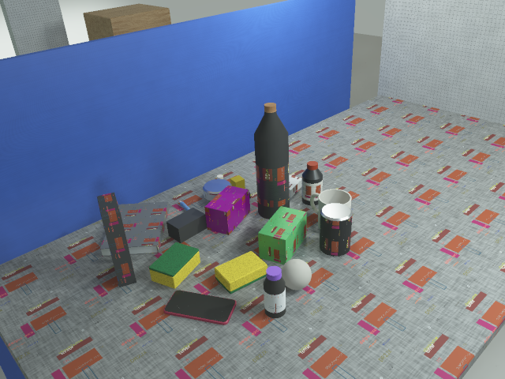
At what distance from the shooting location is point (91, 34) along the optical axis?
2.631 meters

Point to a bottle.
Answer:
[271,163]

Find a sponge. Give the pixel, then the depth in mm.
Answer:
(174, 264), 1046 mm

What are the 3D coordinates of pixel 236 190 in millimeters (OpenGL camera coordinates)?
(-44, -3, -1258)

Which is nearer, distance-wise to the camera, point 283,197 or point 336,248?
point 336,248

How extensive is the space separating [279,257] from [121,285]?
14.43 inches

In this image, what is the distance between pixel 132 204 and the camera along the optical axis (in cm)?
131.6

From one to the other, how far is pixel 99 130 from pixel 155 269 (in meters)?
0.563

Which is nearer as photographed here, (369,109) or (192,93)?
(192,93)

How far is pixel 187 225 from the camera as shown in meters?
1.181

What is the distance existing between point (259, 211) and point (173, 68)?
576 millimetres

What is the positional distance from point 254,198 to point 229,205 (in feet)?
0.582

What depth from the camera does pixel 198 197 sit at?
1378mm

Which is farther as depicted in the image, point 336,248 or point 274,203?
point 274,203

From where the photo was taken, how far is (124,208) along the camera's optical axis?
1303mm

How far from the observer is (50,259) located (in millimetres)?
1155

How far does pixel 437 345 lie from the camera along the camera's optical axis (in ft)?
2.838

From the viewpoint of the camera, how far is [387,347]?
86.6 cm

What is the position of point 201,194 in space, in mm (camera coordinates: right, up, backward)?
(-153, -15, -1393)
